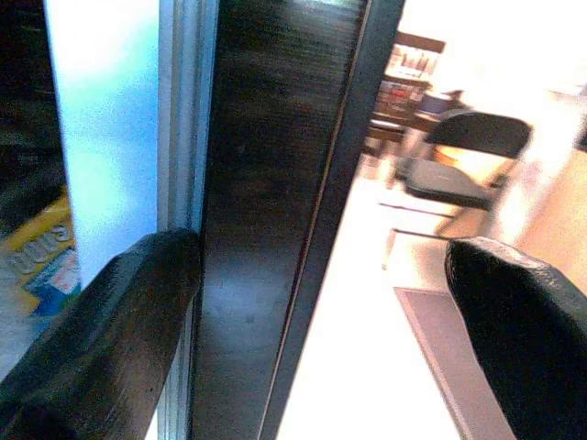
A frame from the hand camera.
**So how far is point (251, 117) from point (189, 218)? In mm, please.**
Approximately 33 millimeters.

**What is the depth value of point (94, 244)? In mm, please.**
Its depth is about 98 millimeters.

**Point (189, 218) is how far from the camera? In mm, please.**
Maybe 96 millimeters.

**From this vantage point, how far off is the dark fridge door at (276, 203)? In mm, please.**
91 millimeters or so.

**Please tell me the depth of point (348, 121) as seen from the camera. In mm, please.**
Its depth is about 82 millimeters.

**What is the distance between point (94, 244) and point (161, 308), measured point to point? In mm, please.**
I'd say 37 millimeters.

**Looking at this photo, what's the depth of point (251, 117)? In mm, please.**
Roughly 79 millimeters.

